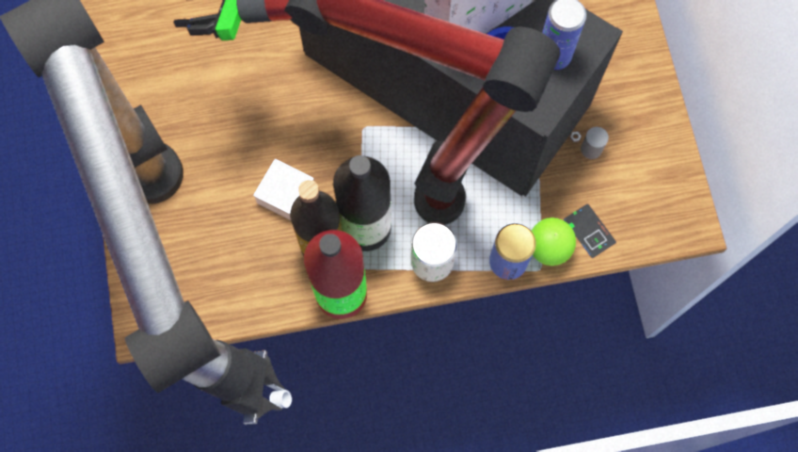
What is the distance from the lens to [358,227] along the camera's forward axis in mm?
1658

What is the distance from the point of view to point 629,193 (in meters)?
1.826

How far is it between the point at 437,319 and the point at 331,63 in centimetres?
93.2

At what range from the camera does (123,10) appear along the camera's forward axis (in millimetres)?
1929

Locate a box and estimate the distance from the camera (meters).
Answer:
[279,188], 1.781 meters

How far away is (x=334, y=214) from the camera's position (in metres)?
1.608

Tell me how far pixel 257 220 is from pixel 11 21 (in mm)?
677

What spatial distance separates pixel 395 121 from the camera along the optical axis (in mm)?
1865

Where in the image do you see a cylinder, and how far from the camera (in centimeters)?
(594, 142), 179.2 centimeters

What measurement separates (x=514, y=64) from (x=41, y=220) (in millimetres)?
1814

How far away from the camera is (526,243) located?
1.670 m

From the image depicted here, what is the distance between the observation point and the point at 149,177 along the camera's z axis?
1758 millimetres

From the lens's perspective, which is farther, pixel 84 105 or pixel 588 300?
pixel 588 300

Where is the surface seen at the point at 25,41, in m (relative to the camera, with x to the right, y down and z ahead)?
(-0.432, -0.213, 1.204)

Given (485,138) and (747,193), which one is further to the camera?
(747,193)

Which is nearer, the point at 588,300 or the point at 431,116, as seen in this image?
the point at 431,116

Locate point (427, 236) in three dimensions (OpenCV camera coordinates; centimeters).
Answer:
(4.7, 1.8, 168.5)

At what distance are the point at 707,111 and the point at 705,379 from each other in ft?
2.937

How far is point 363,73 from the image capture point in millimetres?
1796
